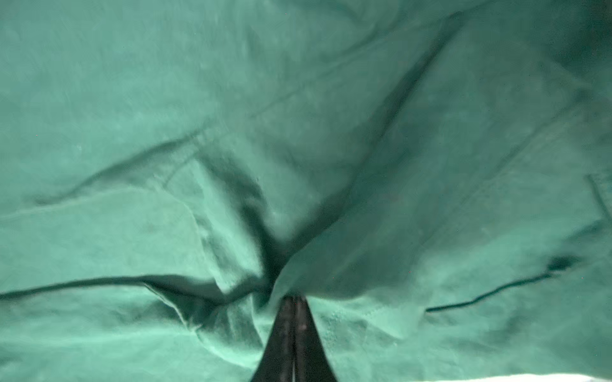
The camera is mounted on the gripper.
tool tip to the green cloth at (x=230, y=161) along axis = 5.7 cm
hand-cam up/down offset from the gripper's centerline to the green cloth at (x=230, y=161) = up: 4.3 cm
